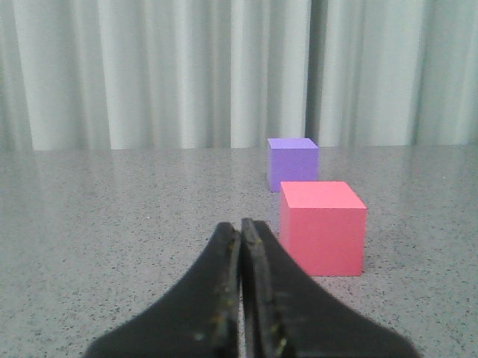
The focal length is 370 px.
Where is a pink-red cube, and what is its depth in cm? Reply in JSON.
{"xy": [323, 212], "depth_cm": 28.6}
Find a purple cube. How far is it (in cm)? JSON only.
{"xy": [293, 156], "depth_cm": 47.6}
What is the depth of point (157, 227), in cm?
39.0
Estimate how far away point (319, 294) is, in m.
0.075
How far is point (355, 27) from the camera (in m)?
0.688
